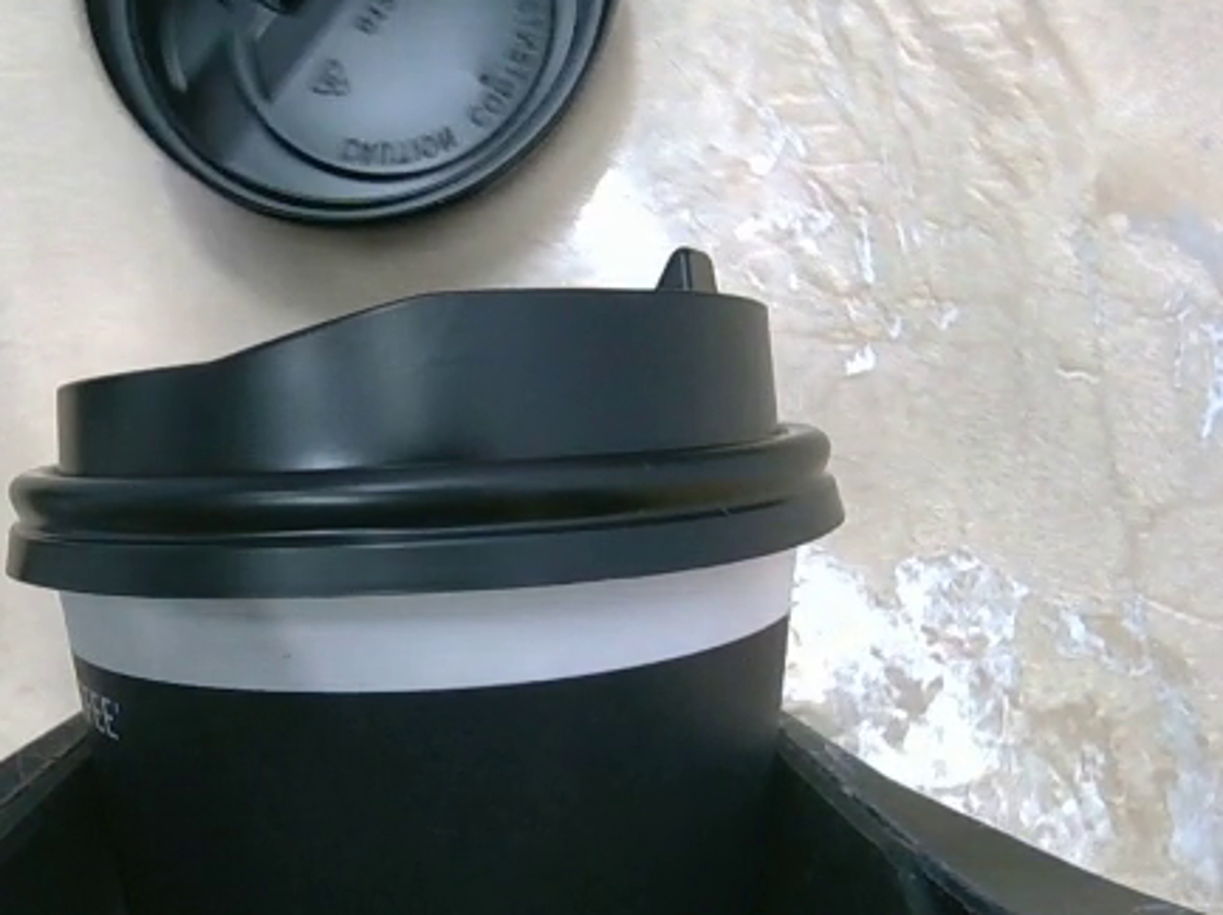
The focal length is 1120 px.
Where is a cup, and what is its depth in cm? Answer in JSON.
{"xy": [422, 574], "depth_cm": 8.4}
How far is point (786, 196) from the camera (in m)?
0.193
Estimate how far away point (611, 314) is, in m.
0.090
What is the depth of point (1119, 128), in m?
0.183
